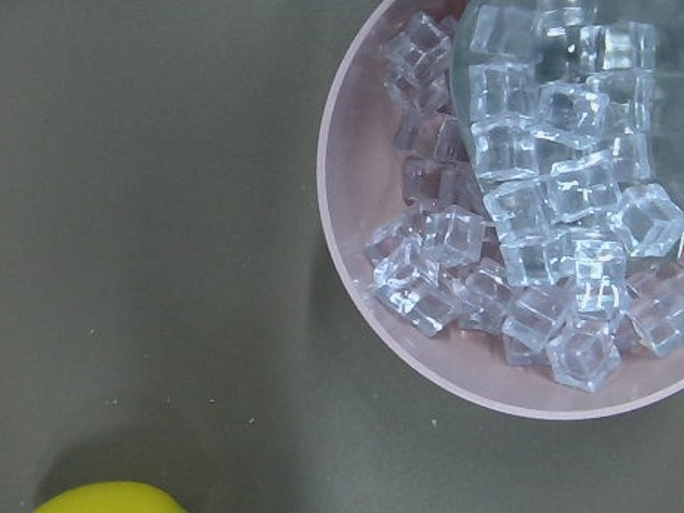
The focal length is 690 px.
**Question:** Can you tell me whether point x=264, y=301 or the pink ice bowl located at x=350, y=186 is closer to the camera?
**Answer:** The pink ice bowl located at x=350, y=186.

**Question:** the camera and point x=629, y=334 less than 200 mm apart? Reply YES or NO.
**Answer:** NO.

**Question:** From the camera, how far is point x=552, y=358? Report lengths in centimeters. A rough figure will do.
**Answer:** About 30 cm.

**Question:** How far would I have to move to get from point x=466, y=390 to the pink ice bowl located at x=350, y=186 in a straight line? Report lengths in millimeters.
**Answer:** About 104 mm.

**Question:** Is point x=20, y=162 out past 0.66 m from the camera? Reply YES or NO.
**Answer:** NO.

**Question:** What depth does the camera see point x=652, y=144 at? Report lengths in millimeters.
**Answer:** About 281 mm.

